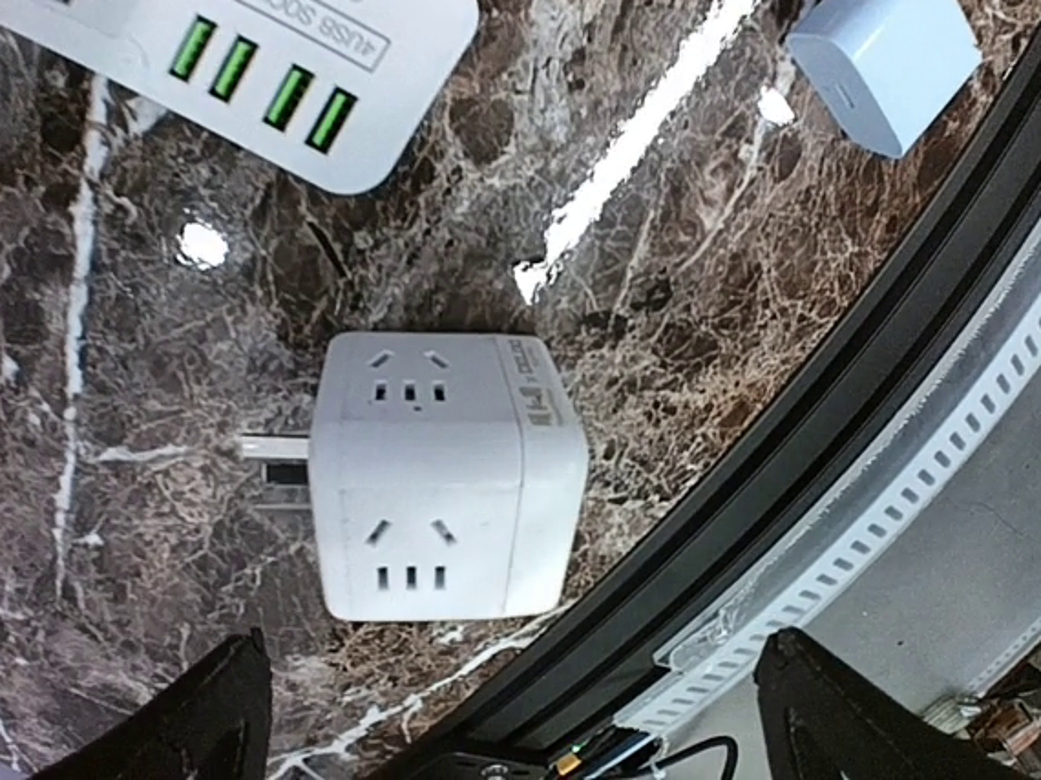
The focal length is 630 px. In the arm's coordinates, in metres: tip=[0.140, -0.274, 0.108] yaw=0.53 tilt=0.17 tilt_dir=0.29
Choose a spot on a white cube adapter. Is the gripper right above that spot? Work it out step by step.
White cube adapter: at (446, 468)
Spot straight below the gripper: (488, 522)
Gap right in the image ~ -0.007 m
Gap up in the image ~ 0.014 m
Image right, in the arm's axes = (cos(yaw), sin(yaw)) = (cos(0.53), sin(0.53)) = (0.863, 0.506)
Image up, in the arm's axes = (-sin(yaw), cos(yaw)) = (-0.506, 0.863)
Move = gap right * image right + gap up * image up = -0.007 * (0.863, 0.506) + 0.014 * (-0.506, 0.863) = (-0.013, 0.009) m
Target = tip + move = (0.140, -0.274) + (-0.013, 0.009) = (0.127, -0.265) m
Distance to move = sqrt((-0.013)**2 + 0.009**2) = 0.016 m
Lined up (within 0.02 m)? 0.016 < 0.02, so yes
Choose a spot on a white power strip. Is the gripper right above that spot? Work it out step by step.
White power strip: at (289, 26)
Spot straight below the gripper: (488, 522)
Gap right in the image ~ -0.030 m
Gap up in the image ~ 0.099 m
Image right, in the arm's axes = (cos(yaw), sin(yaw)) = (cos(0.53), sin(0.53)) = (0.863, 0.506)
Image up, in the arm's axes = (-sin(yaw), cos(yaw)) = (-0.506, 0.863)
Move = gap right * image right + gap up * image up = -0.030 * (0.863, 0.506) + 0.099 * (-0.506, 0.863) = (-0.076, 0.070) m
Target = tip + move = (0.140, -0.274) + (-0.076, 0.070) = (0.064, -0.204) m
Distance to move = sqrt((-0.076)**2 + 0.070**2) = 0.103 m
Lined up (within 0.02 m)? 0.103 >= 0.02, so no
